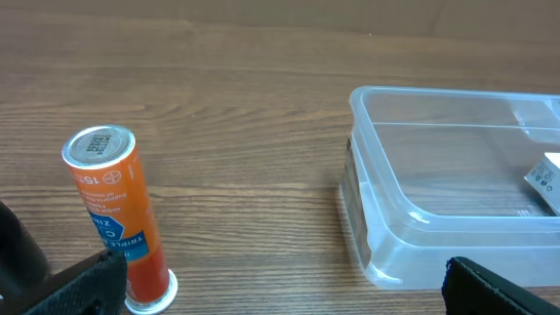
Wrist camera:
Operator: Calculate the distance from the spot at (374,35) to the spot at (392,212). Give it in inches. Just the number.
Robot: 19.5
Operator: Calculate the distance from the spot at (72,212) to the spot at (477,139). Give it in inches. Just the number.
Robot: 14.0
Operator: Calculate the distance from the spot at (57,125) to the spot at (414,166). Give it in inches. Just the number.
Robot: 14.2
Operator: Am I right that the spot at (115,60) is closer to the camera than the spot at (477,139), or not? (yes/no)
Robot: No.
